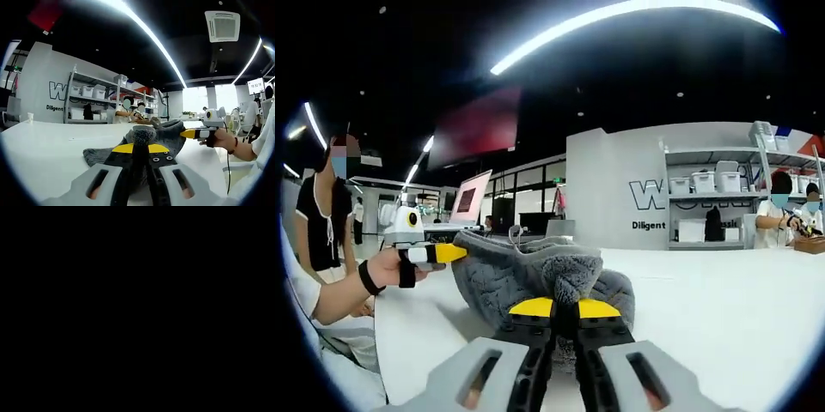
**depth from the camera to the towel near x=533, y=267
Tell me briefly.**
Approximately 0.15 meters.

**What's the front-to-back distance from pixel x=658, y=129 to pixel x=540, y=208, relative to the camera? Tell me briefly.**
The gap is 1.78 meters.

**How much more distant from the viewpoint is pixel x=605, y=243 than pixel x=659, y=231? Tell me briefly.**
Pixel x=605, y=243 is farther by 0.42 meters.

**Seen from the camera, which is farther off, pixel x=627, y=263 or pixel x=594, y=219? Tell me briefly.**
I'd go with pixel x=594, y=219.

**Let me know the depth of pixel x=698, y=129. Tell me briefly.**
Somewhere near 1.97 meters.

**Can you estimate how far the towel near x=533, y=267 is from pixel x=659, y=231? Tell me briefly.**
About 2.68 meters.

